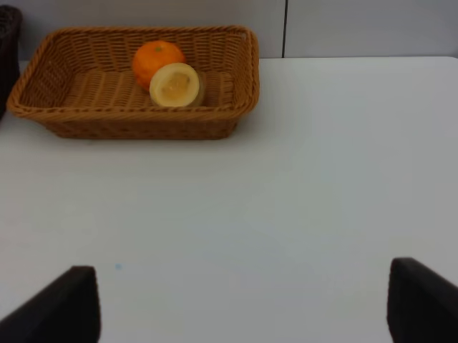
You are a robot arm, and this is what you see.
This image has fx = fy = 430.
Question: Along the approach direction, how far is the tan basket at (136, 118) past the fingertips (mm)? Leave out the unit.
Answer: 361

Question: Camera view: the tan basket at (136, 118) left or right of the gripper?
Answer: left

